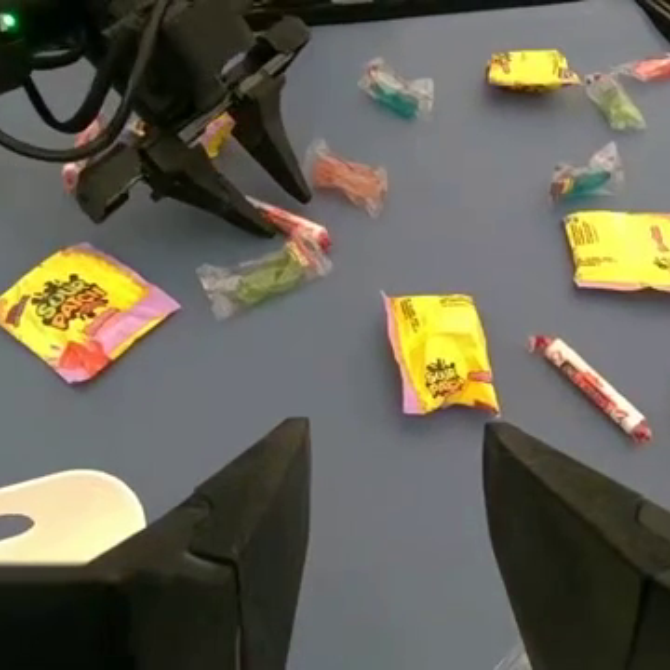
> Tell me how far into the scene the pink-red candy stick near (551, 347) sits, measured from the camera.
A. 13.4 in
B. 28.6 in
A. 13.4 in
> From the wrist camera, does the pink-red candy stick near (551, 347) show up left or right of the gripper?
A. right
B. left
A. right
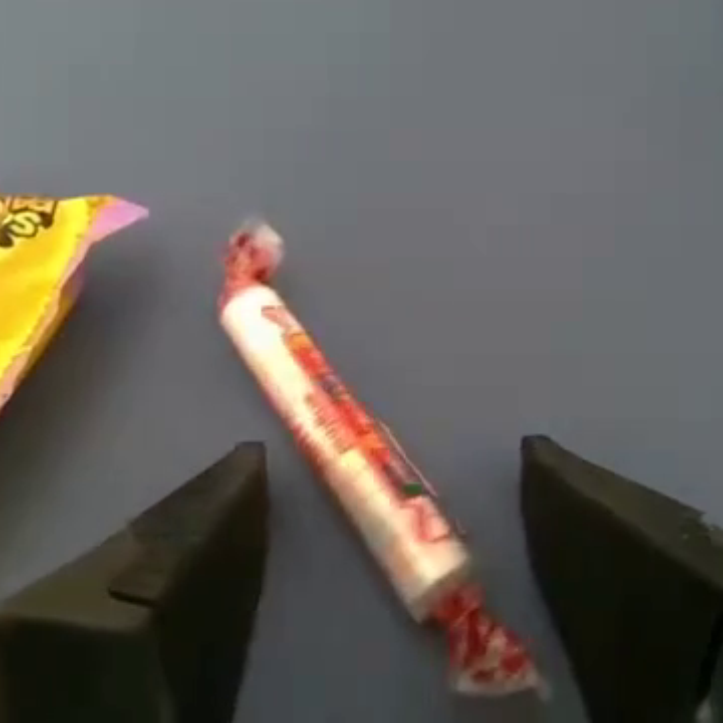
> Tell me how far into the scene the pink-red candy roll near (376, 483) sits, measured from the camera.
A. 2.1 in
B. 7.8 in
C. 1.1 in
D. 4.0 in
D. 4.0 in
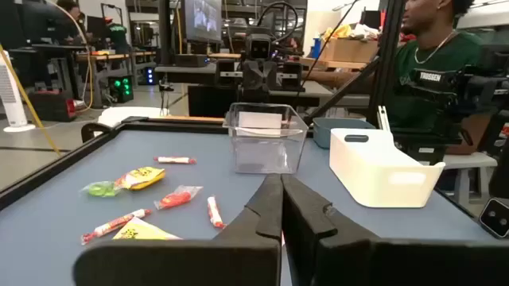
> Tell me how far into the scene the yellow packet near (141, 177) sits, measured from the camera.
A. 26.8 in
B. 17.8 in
B. 17.8 in
